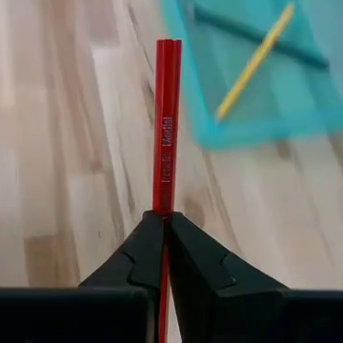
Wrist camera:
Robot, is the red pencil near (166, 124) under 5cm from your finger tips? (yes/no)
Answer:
yes
